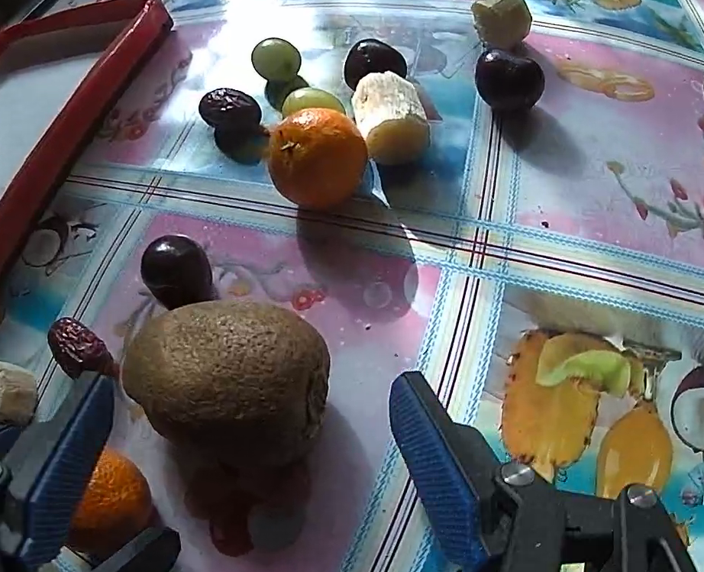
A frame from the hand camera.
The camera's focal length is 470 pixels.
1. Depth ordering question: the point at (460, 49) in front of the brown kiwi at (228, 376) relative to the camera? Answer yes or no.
no
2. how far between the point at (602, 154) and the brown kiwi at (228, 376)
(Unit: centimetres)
16.9
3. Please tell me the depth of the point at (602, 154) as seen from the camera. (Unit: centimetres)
17.3
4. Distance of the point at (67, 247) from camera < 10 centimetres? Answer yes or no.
no
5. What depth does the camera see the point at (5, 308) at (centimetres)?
17.8
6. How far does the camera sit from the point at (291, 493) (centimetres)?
13.2
